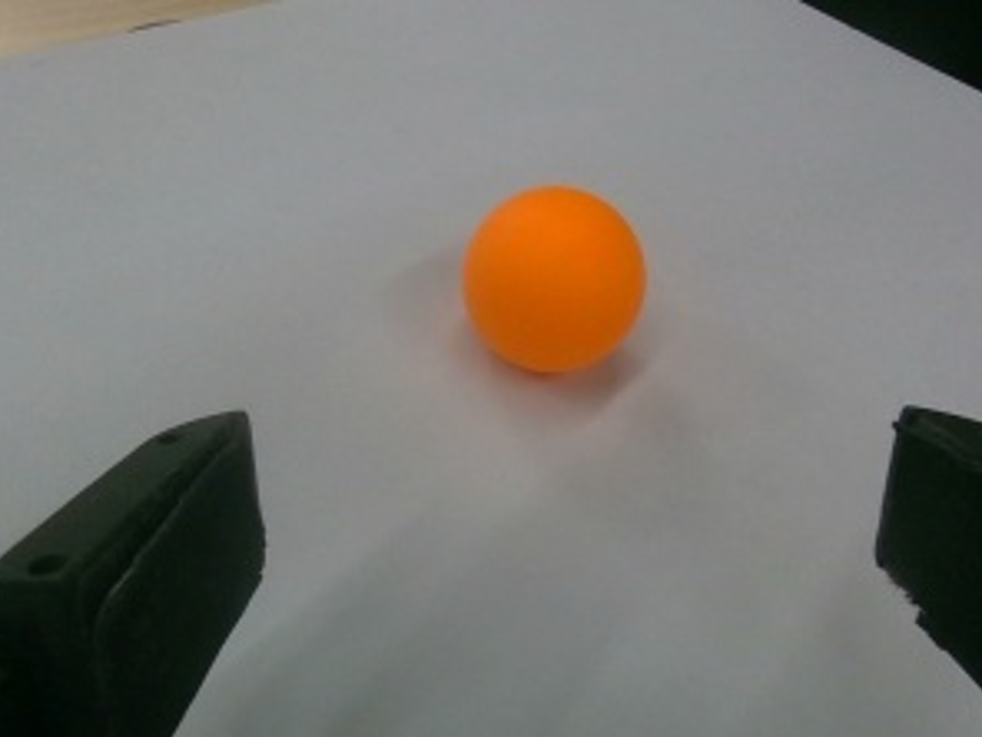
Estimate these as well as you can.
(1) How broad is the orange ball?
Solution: 0.037 m
